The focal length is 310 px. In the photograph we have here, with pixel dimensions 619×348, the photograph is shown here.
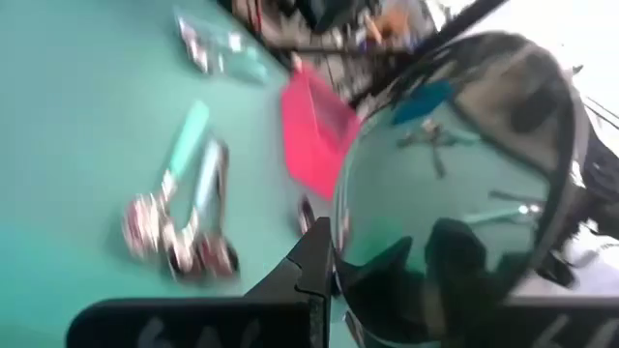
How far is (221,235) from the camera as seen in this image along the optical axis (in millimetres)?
274

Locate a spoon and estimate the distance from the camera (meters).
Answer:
[205, 186], 0.293 meters

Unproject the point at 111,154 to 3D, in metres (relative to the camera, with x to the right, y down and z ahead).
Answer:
(-0.151, -0.017, 0.234)

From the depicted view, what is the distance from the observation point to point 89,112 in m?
0.238

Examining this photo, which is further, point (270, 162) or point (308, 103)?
point (308, 103)

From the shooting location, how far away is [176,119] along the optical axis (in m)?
0.311

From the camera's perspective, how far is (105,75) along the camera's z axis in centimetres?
27.0

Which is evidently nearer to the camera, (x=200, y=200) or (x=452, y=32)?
(x=200, y=200)

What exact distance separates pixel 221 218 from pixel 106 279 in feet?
0.367

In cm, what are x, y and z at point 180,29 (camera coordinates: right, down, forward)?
(-17.1, -19.2, 40.4)

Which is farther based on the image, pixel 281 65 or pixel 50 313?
pixel 281 65

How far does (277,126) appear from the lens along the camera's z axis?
48.6 cm

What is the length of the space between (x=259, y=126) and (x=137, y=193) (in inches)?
9.14

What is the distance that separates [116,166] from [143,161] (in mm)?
24

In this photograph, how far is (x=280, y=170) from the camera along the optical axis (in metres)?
0.422

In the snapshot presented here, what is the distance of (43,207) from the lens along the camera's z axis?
7.10 inches

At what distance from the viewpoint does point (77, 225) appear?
0.624ft

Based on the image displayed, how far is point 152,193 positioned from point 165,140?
63 mm
